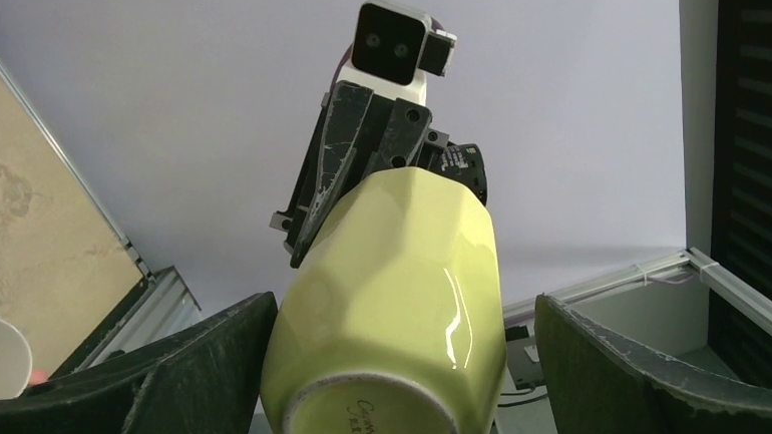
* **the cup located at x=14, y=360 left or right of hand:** left
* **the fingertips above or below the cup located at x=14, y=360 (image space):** above
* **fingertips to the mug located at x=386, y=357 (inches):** 1.8
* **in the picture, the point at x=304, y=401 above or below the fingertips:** below
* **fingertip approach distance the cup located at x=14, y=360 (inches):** 3.3
